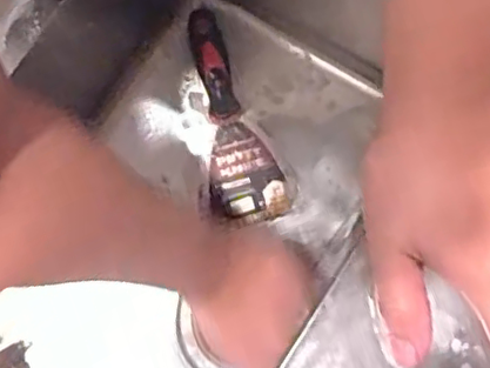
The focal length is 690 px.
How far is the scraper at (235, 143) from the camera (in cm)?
63.5
